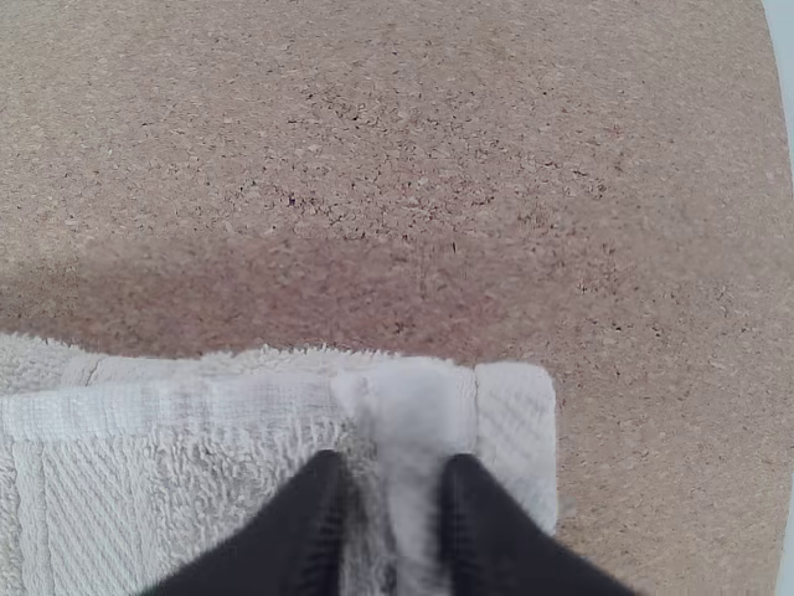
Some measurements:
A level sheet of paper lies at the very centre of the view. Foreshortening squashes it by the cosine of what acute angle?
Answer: About 13 degrees.
